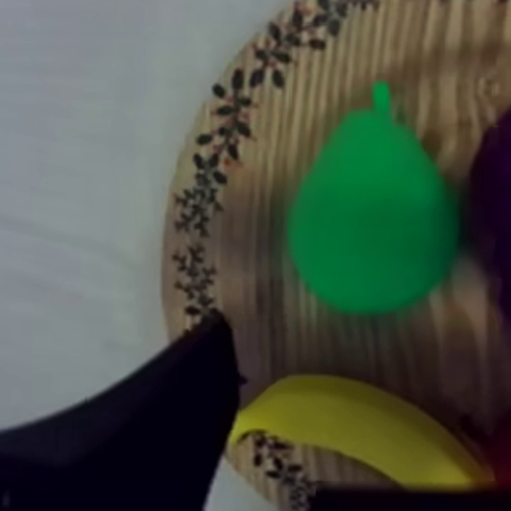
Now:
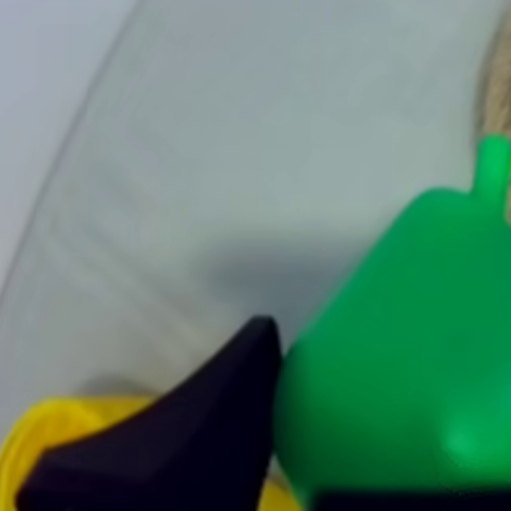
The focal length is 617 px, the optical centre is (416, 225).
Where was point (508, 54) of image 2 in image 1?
[179, 311]
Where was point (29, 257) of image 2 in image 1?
out of view
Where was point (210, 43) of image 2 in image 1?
out of view
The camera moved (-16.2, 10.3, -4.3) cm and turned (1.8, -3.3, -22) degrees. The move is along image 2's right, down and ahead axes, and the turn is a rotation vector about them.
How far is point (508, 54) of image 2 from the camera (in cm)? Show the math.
Match in image 1: (179, 311)
Lens distortion: too large to triangulate
Estimated depth ≈ 33.4 cm
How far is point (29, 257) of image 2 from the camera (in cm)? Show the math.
Match in image 1: out of view, so can't triangulate
Estimated depth ≈ 41.7 cm
